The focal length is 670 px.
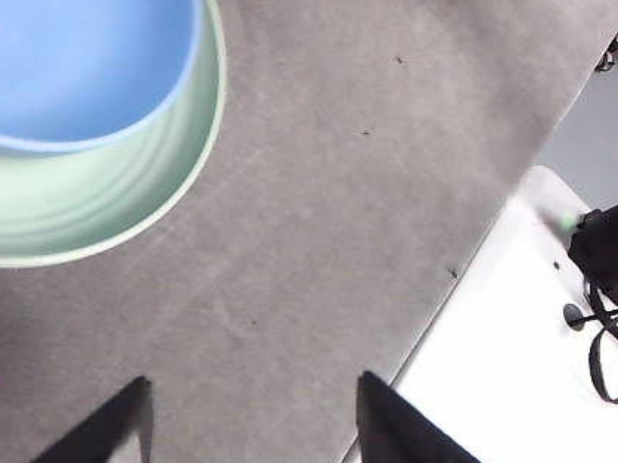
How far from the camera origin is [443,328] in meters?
0.415

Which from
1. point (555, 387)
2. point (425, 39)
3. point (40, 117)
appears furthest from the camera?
point (425, 39)

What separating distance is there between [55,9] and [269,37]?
16.0 centimetres

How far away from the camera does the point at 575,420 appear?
0.445 metres

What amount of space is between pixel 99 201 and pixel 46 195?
2.2cm

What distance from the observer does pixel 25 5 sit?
0.290 m

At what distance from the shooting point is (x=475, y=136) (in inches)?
19.81

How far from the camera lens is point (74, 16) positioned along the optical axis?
11.68 inches

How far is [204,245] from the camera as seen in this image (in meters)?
0.346

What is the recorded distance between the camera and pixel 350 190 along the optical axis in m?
0.416

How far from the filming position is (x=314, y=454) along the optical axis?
33.6 centimetres

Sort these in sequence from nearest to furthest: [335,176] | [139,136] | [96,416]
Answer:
1. [96,416]
2. [139,136]
3. [335,176]

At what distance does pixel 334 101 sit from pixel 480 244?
138mm

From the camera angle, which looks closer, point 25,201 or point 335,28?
point 25,201

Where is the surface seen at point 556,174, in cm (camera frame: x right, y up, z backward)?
(19.2, 4.4, -54.0)

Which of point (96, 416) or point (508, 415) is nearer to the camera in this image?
point (96, 416)

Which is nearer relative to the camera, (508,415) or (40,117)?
(40,117)

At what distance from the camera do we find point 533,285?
47.4cm

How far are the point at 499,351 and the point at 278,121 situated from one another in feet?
0.655

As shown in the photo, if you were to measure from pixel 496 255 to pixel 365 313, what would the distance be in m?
0.127

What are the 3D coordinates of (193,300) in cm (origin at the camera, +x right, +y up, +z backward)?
(-5.8, -3.4, -33.1)

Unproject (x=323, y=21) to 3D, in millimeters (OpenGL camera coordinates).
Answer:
(10, 144, -460)

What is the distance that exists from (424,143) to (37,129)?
0.277 m
